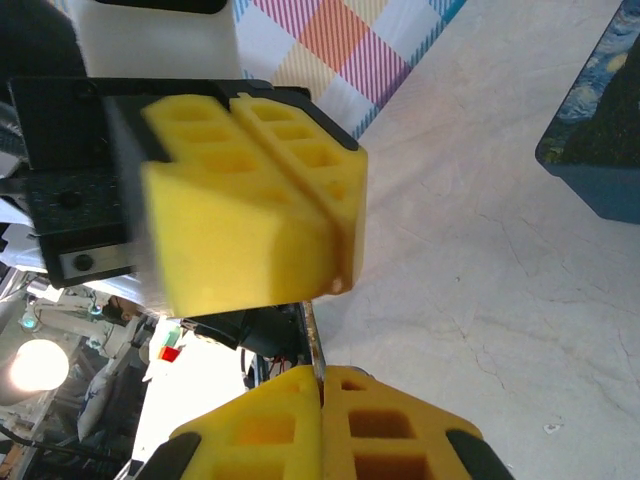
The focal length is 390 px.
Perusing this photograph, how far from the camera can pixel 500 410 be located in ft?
0.856

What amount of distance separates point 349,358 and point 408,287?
0.321 feet

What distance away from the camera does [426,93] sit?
0.547m

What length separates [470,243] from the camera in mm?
351

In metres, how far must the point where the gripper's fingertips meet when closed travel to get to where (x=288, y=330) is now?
0.419

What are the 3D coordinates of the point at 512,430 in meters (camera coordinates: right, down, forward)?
(0.126, 0.121, 0.248)

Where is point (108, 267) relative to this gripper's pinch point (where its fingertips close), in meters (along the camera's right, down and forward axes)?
(-0.073, -0.026, 0.041)

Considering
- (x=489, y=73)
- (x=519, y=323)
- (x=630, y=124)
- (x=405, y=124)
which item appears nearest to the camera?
(x=630, y=124)

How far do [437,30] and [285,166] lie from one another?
0.708 meters

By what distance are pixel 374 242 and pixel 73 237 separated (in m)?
0.383

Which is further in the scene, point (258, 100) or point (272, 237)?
point (258, 100)

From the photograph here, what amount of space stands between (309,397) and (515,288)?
0.874 feet

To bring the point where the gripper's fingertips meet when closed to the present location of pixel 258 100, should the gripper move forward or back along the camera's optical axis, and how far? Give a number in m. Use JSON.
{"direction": "forward", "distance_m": 0.019}

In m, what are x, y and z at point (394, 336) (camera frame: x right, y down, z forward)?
(0.075, 0.091, 0.374)

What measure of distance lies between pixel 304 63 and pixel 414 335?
50.1cm

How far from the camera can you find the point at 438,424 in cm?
6.4

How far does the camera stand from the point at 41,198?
4.42 inches

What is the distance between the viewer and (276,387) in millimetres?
79

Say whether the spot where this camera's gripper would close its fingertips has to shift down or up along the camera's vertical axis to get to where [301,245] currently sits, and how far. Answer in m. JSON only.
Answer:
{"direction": "up", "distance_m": 0.034}

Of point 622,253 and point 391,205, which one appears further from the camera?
point 391,205

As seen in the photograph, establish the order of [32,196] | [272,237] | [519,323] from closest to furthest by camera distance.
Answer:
[272,237], [32,196], [519,323]

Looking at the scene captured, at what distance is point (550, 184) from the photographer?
31.2 cm

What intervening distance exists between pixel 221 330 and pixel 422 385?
0.780 feet

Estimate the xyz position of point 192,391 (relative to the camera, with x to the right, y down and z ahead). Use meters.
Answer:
(-0.231, 0.282, 0.734)

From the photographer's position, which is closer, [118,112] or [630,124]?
[118,112]

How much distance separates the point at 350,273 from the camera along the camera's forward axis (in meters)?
0.074

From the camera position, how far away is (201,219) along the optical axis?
0.073 metres
